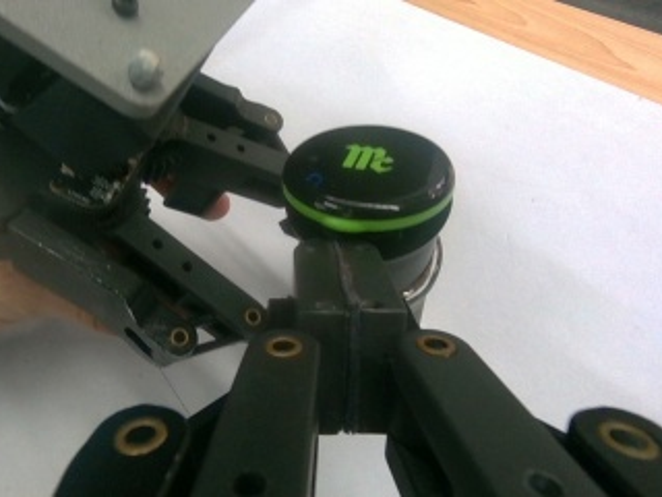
Can you tell how far the lid at (369, 181) is from the camera?
approximately 0.104 meters
How far from the spot at (582, 131) is the lid at (369, 181)?
approximately 0.208 meters
For the spot at (462, 336) and the spot at (394, 170), whose distance to the camera is larger?
the spot at (462, 336)
